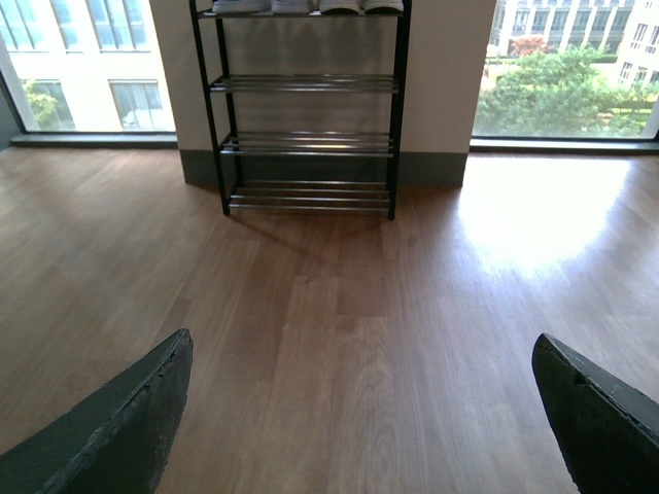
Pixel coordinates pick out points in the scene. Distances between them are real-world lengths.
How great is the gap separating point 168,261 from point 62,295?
240mm

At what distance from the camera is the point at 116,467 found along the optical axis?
2.73 inches

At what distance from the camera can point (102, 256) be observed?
3.436 ft

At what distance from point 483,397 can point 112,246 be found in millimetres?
963

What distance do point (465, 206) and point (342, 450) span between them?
869 mm

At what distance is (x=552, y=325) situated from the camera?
0.84 m

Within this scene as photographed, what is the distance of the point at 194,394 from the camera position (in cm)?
70.9

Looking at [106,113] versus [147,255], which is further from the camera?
[106,113]

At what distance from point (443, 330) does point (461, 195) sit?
63.5cm

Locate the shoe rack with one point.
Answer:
(304, 144)

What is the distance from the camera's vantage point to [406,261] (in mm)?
1020

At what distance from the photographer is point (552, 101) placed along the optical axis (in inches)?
59.50

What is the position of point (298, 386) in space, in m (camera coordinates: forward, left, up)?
(0.720, 0.056, -0.237)

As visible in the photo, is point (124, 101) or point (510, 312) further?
point (124, 101)

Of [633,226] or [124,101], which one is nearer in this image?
[633,226]

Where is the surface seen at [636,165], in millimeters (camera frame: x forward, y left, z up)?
(1498, -1134, 321)

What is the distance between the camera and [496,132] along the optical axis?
1579 mm

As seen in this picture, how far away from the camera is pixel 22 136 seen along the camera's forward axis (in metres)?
1.68
